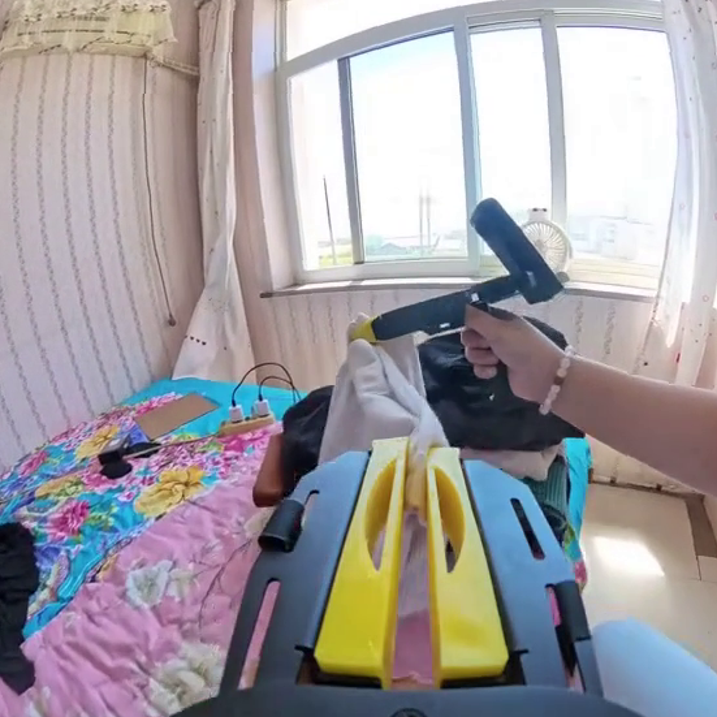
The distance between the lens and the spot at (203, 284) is 2.51 m.
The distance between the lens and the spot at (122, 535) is 0.88 m.
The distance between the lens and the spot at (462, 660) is 0.05 m.
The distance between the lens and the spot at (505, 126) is 1.60 m.
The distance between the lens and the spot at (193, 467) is 1.20 m.
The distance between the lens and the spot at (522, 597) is 0.06 m.
